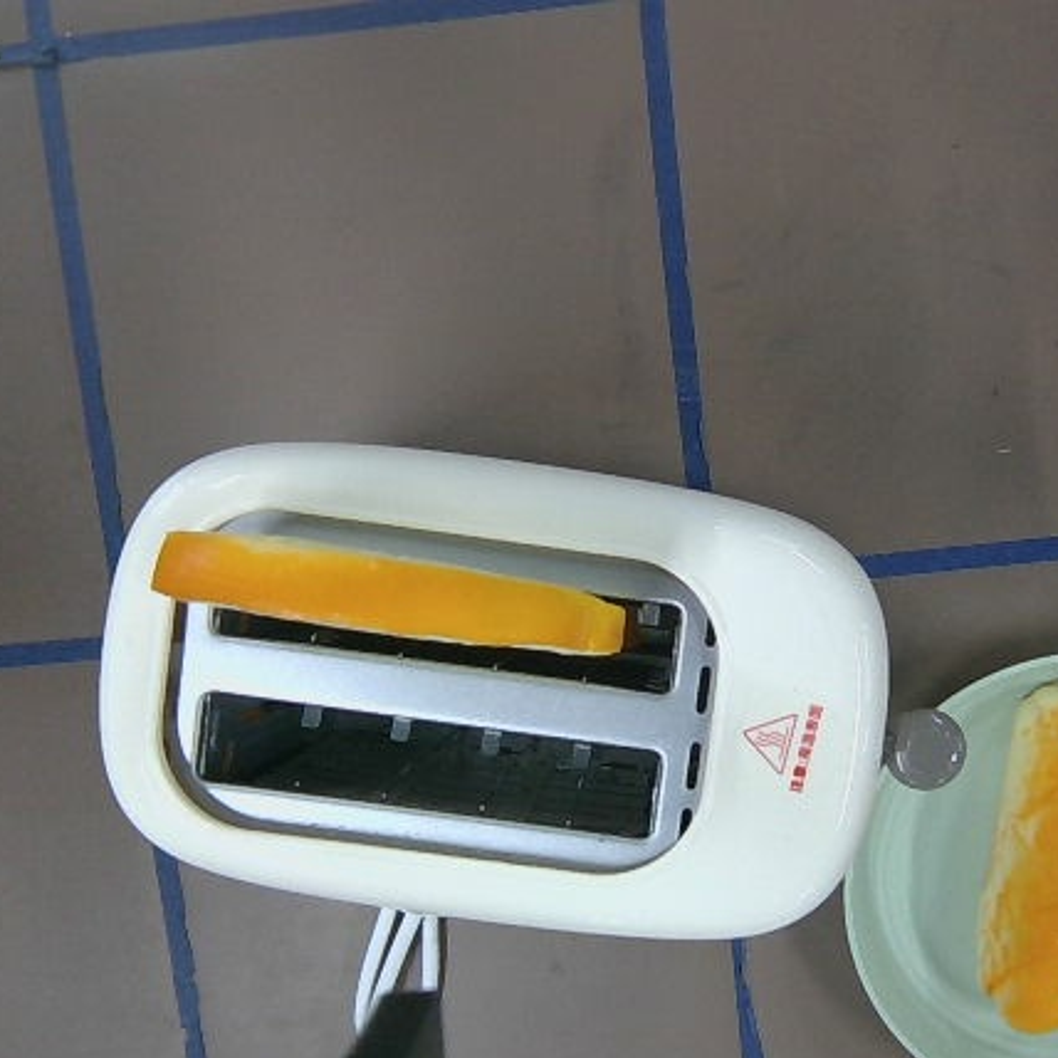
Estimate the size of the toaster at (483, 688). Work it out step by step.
Real size ≈ 21.8 cm
Edge pixels: (105, 643), (883, 737)
Size in pixels = sqrt((883 - 105)^2 + (737 - 643)^2) = 784 px
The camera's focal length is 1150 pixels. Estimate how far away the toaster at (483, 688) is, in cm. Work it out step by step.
Distance = focal length * real size / size in pixels = 1150 * 21.8 / 784 = 32.0 cm
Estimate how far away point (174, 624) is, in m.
0.319
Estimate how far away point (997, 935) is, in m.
0.462
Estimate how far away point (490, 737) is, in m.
0.377
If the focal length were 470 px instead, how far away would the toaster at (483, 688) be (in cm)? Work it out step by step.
Distance = focal length * real size / size in pixels = 470 * 21.8 / 784 = 13.1 cm
